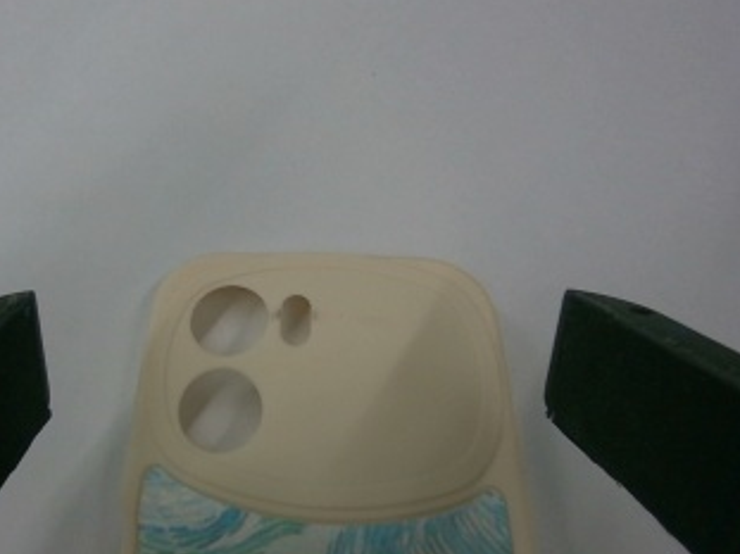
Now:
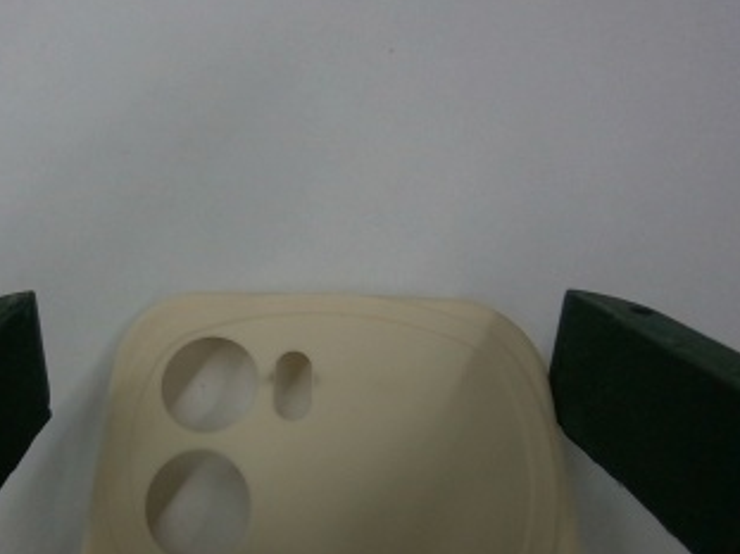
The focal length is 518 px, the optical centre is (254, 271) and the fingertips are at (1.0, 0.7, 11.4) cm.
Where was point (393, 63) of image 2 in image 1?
[377, 83]
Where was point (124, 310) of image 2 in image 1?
[157, 269]
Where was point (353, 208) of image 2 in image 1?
[346, 193]
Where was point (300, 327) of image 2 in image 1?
[302, 277]
